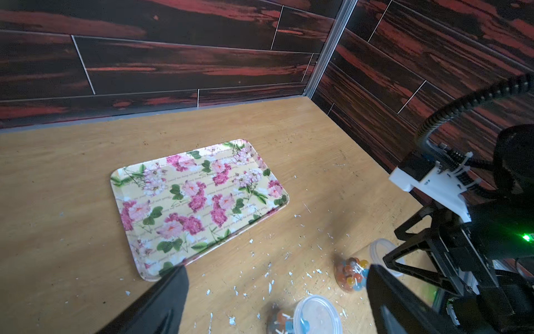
Can you tell me the distance from the gripper's fingers to the flowered tray at pixel <192, 198>? [m] A rough figure will do. 0.31 meters
Is the target, the lid at pixel <316, 318>, left or right of where the fingers are? right
Relative to the claw's center line in the wrist camera, how far up or down is the lid at pixel <316, 318>? [m] A rough figure will do. 0.15 meters down
Suppose you drive the end effector forward by 0.1 meters. Would you still come up short of the lid at pixel <316, 318>? True or false? false
